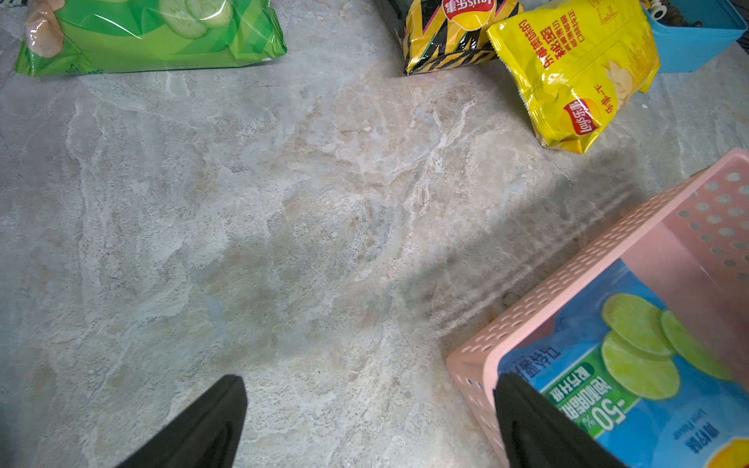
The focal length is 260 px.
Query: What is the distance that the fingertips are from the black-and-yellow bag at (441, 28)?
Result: 33.7 cm
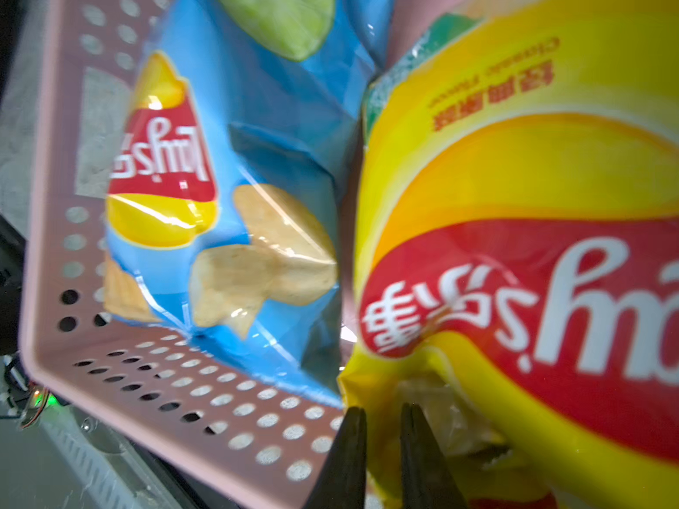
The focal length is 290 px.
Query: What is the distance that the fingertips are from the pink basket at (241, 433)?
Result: 9.1 cm
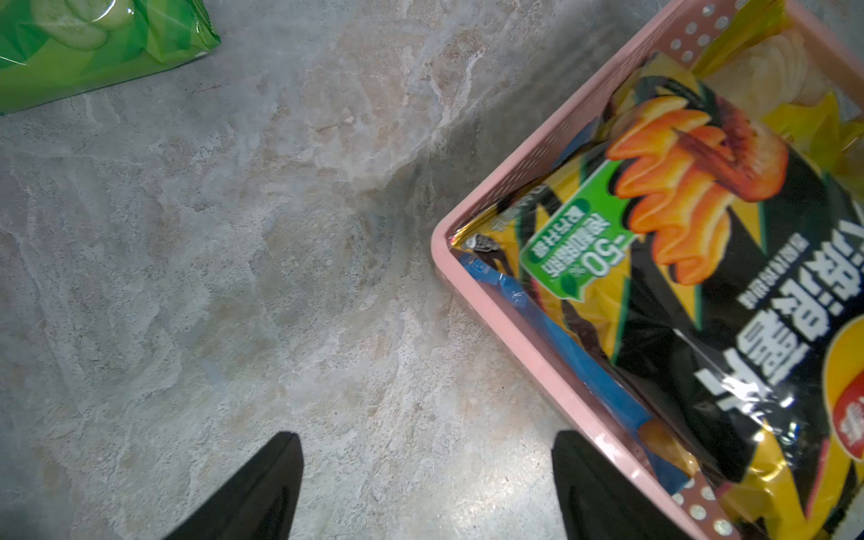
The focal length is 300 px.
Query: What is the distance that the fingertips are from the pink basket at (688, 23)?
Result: 36.6 cm
